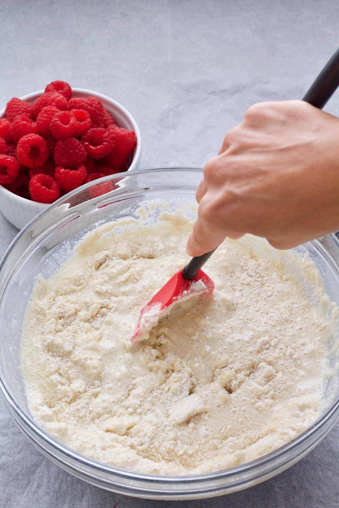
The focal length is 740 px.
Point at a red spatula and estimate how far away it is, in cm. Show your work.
Position in the image: (174, 294)
Opposite edges: (131, 337), (213, 251)
Apparent size = sqrt((213 - 131)**2 + (337 - 251)**2) = 119 px
Physical size ~ 7.6 cm
Distance from the camera = focal length * physical size / apparent size = 740 * 7.6 / 119 = 47.3 cm
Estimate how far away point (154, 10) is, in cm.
71.6
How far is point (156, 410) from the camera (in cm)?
45.0
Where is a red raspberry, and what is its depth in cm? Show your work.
Position in the image: (50, 101)
Opposite edges: (33, 106), (66, 99)
Apparent size = sqrt((66 - 33)**2 + (106 - 99)**2) = 34 px
Physical size ~ 2.5 cm
Distance from the camera = focal length * physical size / apparent size = 740 * 2.5 / 34 = 54.4 cm
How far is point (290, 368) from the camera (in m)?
0.468
